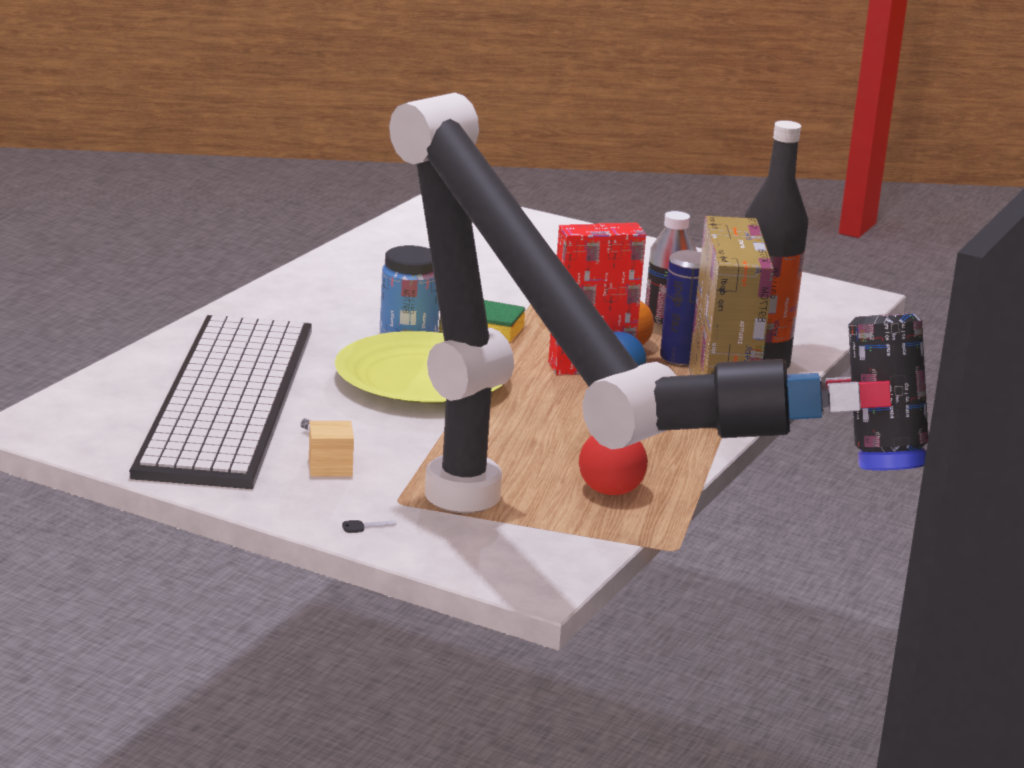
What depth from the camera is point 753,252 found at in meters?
2.399

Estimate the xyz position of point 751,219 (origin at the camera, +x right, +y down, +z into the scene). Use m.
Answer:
(0.280, -0.193, 2.503)

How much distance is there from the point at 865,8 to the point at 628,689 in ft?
8.839

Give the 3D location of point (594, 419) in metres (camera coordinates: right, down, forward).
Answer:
(0.070, 0.030, 1.820)

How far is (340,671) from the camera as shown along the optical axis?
3.207 meters

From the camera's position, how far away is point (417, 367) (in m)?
2.530

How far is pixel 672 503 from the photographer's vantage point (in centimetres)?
225.3

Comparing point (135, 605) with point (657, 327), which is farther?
point (135, 605)

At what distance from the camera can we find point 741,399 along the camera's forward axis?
1785 mm

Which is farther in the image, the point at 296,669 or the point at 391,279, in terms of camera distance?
the point at 296,669

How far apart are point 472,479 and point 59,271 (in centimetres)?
262.8

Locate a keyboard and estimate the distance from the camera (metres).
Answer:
(223, 403), 2.372 metres

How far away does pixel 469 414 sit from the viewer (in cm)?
217.1

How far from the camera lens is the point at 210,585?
3.419m

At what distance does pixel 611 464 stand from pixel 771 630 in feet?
4.126

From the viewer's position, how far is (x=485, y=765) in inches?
118.24

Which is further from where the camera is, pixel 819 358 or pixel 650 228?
pixel 650 228

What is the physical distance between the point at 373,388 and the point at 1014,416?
2.589 feet
